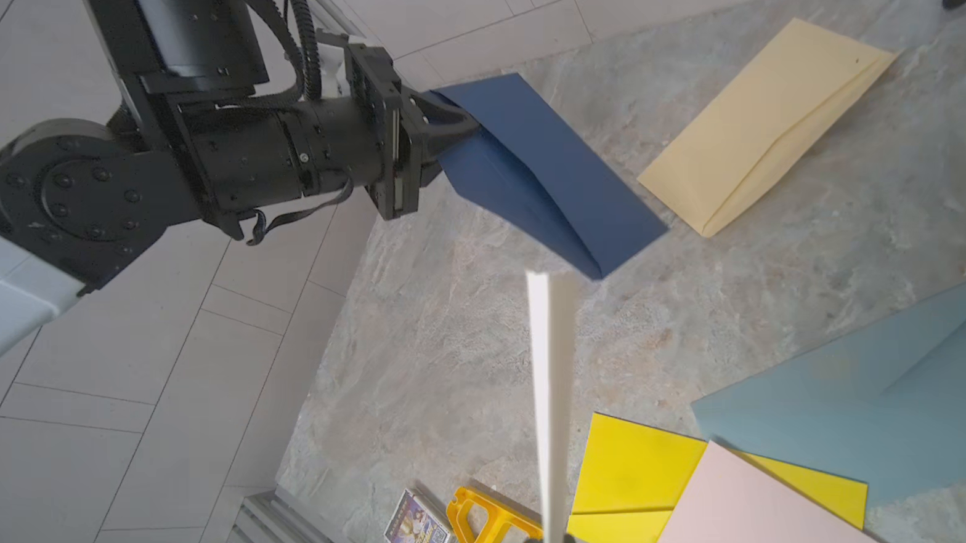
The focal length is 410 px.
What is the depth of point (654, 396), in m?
0.403
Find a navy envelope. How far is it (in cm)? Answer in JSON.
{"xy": [524, 168], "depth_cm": 40.9}
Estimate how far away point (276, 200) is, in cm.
28.8
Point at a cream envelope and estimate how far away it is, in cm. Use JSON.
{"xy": [812, 71], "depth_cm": 42.3}
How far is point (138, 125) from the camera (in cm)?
23.1
